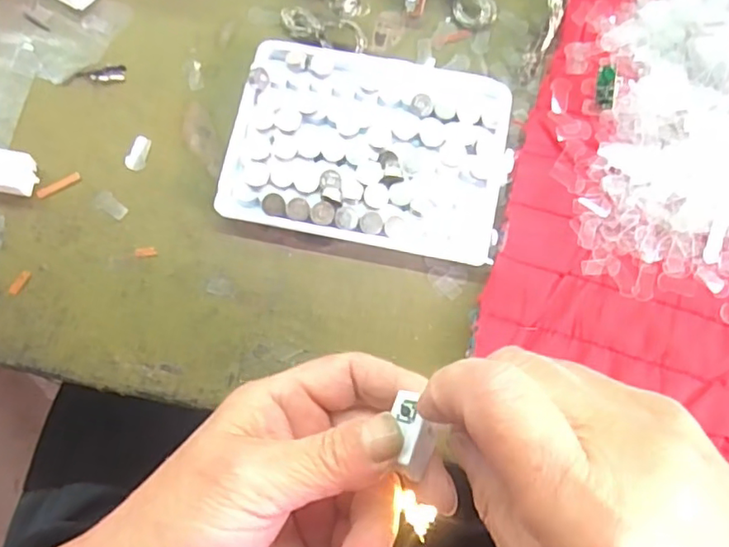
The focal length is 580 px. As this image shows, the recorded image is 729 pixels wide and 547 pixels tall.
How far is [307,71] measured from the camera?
289 mm

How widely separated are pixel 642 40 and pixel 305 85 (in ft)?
0.573

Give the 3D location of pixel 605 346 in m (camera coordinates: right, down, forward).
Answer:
(0.110, 0.033, 0.264)

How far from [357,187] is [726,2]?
8.62 inches

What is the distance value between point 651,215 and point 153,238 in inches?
9.43

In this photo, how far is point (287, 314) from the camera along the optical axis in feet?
0.893

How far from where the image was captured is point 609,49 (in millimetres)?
294

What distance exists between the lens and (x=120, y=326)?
268 mm

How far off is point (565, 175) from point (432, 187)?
6.5 centimetres

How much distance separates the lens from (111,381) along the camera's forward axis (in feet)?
0.859

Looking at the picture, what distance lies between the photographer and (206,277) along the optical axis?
0.276m

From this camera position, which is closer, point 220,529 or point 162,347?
point 220,529

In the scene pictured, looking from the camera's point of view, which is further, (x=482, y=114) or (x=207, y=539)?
(x=482, y=114)

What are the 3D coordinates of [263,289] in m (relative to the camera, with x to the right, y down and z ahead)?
(-0.048, 0.008, 0.275)

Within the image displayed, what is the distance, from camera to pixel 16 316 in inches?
10.62

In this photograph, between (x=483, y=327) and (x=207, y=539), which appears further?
(x=483, y=327)

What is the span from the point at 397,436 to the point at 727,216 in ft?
0.656

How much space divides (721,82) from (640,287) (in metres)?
0.112

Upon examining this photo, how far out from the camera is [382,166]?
0.898ft

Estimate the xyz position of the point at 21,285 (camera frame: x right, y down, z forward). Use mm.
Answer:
(-162, 6, 273)

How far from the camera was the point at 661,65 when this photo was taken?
292 millimetres
